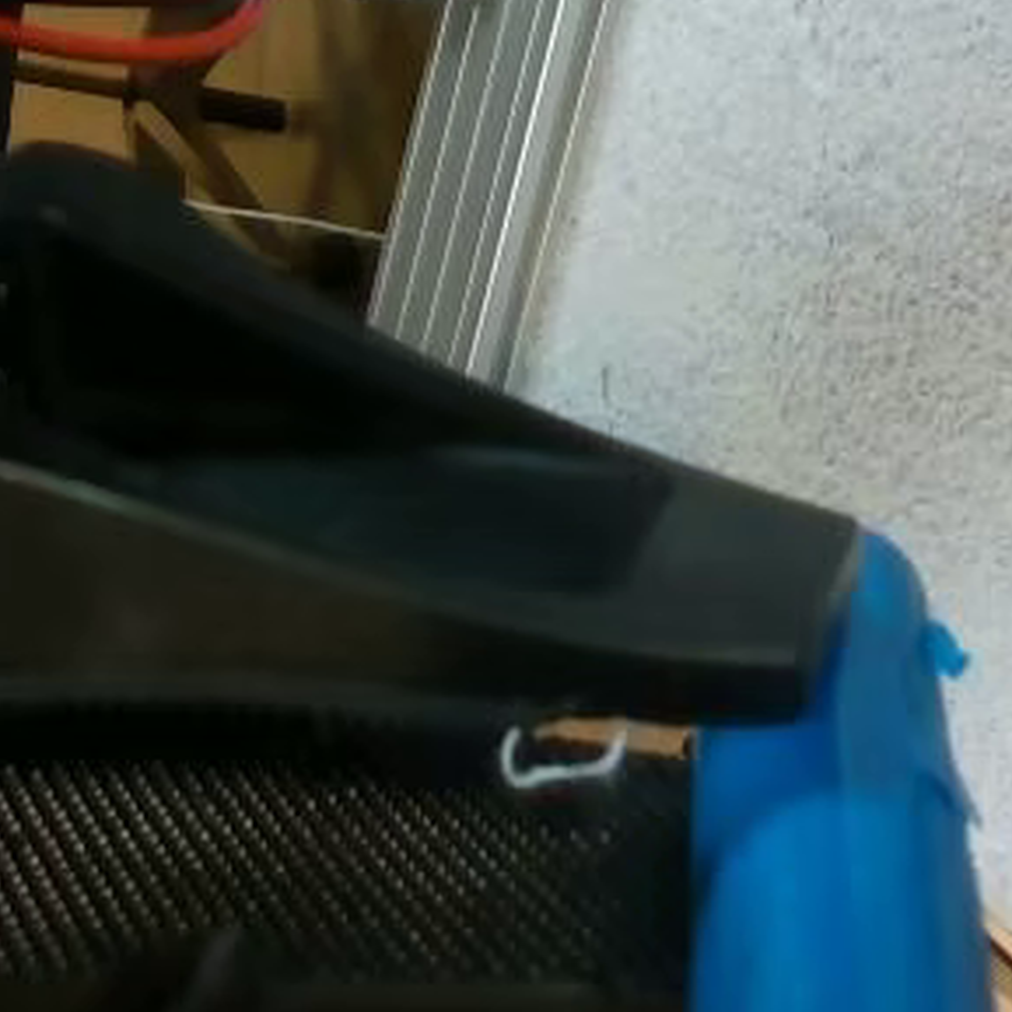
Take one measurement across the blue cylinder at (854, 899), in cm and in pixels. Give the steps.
Real span ≈ 1.7 cm
Opposite edges: (698, 899), (978, 899)
Span in the image = 978 − 698 = 280 px
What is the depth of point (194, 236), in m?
0.168
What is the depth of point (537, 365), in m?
0.613
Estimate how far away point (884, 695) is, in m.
0.146
